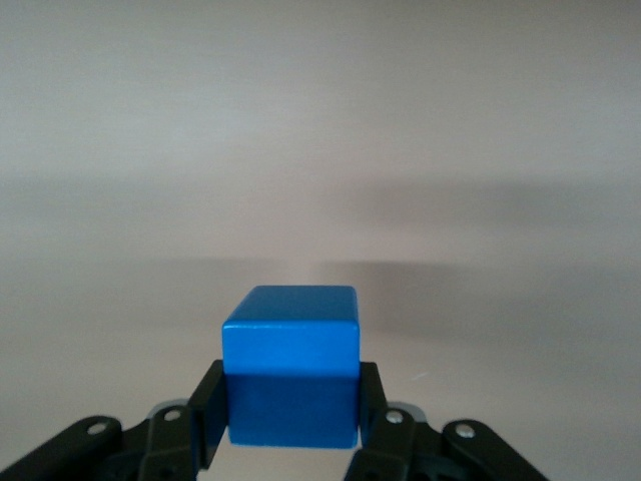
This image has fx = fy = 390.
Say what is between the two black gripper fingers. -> a blue block
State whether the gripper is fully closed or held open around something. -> The gripper is held partly open around a block.
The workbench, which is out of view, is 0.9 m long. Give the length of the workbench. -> 0.9 m
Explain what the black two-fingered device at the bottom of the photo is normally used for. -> It is used for grasping and holding objects.
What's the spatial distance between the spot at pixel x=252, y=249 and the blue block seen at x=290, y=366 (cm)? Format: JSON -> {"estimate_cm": 15.3}
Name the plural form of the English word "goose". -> geese
